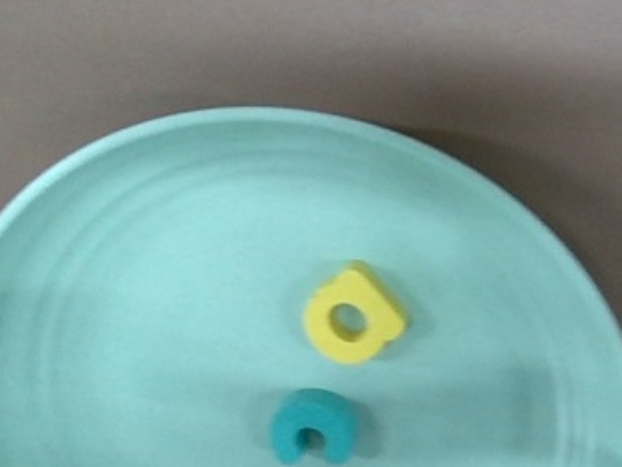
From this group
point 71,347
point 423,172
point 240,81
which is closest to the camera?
point 423,172

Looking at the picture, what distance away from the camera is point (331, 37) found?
0.672 feet

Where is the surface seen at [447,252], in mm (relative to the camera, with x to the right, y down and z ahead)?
(37, 5, 208)

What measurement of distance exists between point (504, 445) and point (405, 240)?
0.07 m

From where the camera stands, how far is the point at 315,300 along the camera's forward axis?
0.708ft

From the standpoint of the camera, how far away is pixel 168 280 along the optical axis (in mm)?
230

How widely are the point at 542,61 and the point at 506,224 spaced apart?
4.3 centimetres

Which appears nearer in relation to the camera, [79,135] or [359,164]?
[359,164]

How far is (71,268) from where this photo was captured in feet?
0.75

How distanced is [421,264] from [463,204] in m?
0.02

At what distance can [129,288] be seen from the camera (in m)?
0.23

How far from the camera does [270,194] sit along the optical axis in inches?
8.42

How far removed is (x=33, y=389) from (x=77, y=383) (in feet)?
0.04

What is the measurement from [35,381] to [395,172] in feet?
0.41

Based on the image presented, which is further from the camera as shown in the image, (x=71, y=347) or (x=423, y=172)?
(x=71, y=347)

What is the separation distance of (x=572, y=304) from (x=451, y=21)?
0.258ft

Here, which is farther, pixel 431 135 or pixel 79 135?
pixel 79 135

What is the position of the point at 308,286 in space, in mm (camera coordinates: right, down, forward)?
(0, 15, 222)

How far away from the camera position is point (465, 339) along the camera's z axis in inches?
8.51

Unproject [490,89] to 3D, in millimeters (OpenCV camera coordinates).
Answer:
(47, -37, 200)

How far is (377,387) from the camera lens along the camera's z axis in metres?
0.23

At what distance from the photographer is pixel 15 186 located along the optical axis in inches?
9.35

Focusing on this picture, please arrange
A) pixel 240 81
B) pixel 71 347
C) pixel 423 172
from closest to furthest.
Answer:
pixel 423 172
pixel 240 81
pixel 71 347
